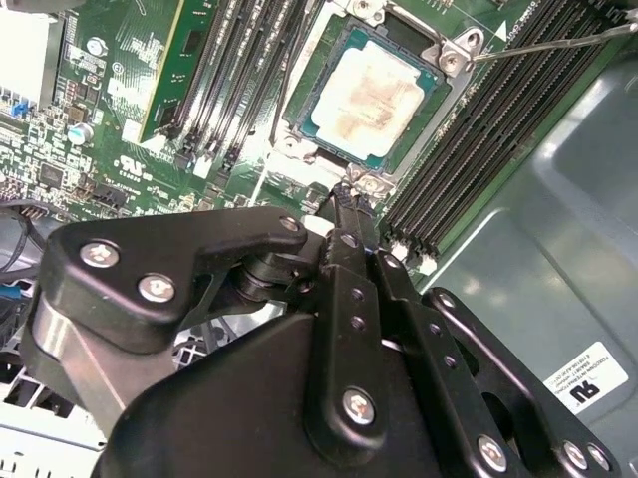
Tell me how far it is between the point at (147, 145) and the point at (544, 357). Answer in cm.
21cm
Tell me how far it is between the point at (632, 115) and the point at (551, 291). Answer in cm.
8cm
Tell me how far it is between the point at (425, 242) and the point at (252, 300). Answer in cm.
15cm
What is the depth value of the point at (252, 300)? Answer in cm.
11cm
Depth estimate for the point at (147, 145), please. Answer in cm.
20cm
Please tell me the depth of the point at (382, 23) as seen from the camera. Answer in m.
0.17m
